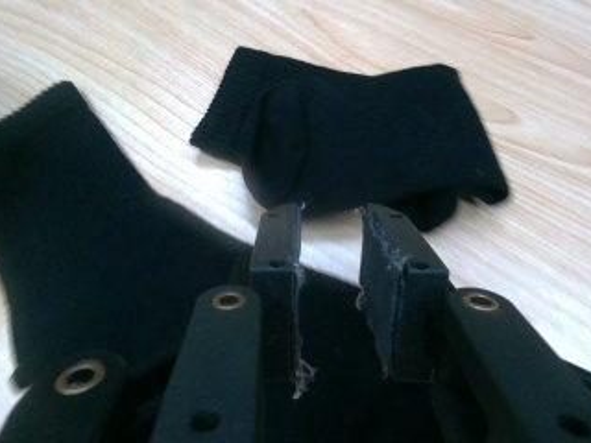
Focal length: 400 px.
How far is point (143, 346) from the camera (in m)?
0.155
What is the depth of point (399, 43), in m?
0.233
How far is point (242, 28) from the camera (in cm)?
24.1
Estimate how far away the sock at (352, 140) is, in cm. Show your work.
Actual size ≈ 13.6 cm
Opposite edges: (195, 127), (492, 152)
Size in pixels = √((492 - 195)² + (152 - 127)²) = 298 px
Distance from the camera = focal length · actual size / size in pixels = 400 · 13.6 / 298 = 18.3 cm
